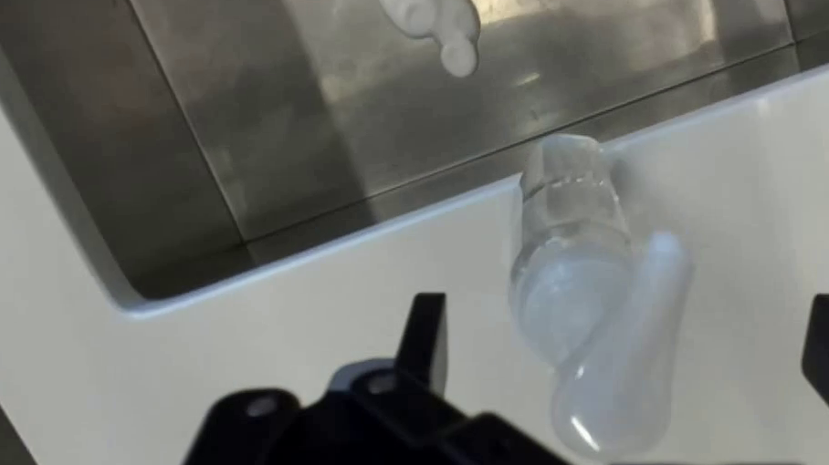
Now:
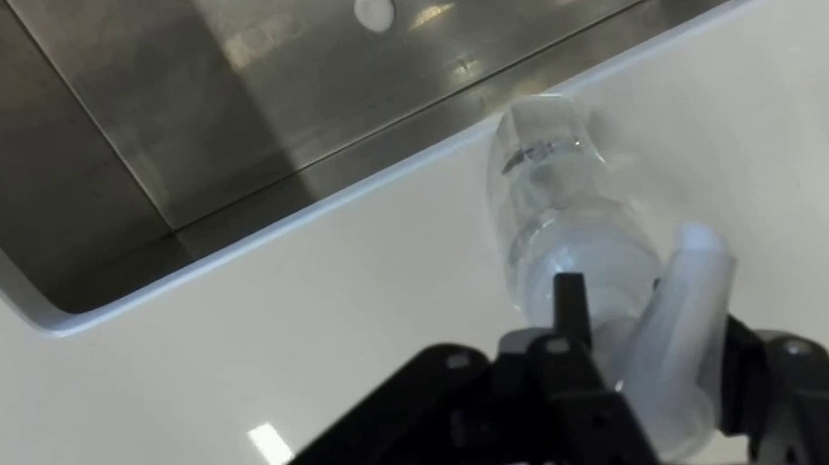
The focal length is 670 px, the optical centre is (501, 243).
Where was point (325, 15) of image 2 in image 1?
[414, 59]
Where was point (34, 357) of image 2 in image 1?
[112, 332]
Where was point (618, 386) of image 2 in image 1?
moved
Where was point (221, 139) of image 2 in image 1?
[303, 160]
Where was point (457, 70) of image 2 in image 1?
[529, 120]
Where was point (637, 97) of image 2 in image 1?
[698, 155]
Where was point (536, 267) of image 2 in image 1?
moved
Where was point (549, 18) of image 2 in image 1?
[620, 81]
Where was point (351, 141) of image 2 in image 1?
[420, 176]
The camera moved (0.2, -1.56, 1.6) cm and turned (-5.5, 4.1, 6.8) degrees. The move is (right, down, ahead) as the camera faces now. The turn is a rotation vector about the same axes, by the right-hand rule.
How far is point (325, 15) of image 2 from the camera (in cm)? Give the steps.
Same point in image 1: (414, 59)
Lens distortion: small
Corrected for the turn = (414, 59) rotated by (5.5, -4.1, -6.8) degrees = (335, 0)
Parallax in y = 0 - 15 = -15 px
Pixels from centre = 0 - 243 = -243 px
Depth = (focal length * move down - pixels from centre * move ahead) / parallax = (670 * (-1.56) - (-243) * 1.6) / (-15) = (-1045.2 - (-388.8)) / (-15) = -656.4 / (-15) = 43.8 cm
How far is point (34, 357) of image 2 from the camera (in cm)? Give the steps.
Same point in image 1: (112, 332)
Lens distortion: small
Corrected for the turn = (112, 332) rotated by (5.5, -4.1, -6.8) degrees = (60, 320)
Parallax in y = 320 - 357 = -37 px
Pixels from centre = 320 - 243 = 77 px
Depth = (focal length * move down - pixels from centre * move ahead) / parallax = (670 * (-1.56) - 77 * 1.6) / (-37) = (-1045.2 - 123.2) / (-37) = -1168.4 / (-37) = 31.6 cm
